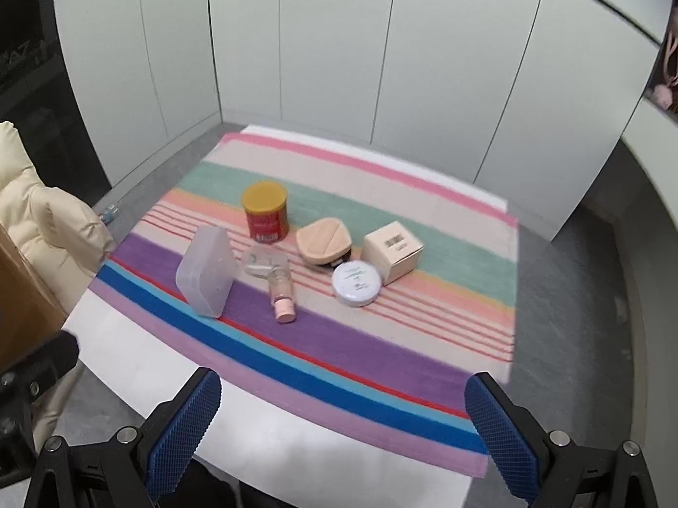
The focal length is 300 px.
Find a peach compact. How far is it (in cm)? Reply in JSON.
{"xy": [325, 245], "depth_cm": 34.5}
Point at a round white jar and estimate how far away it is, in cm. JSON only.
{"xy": [357, 284], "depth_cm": 34.0}
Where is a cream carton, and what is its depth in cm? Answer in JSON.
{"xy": [392, 251], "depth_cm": 33.3}
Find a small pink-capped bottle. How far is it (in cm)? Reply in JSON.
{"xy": [281, 292], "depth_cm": 32.2}
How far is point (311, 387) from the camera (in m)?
0.29
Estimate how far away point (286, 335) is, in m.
0.32
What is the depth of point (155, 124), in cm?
104.3
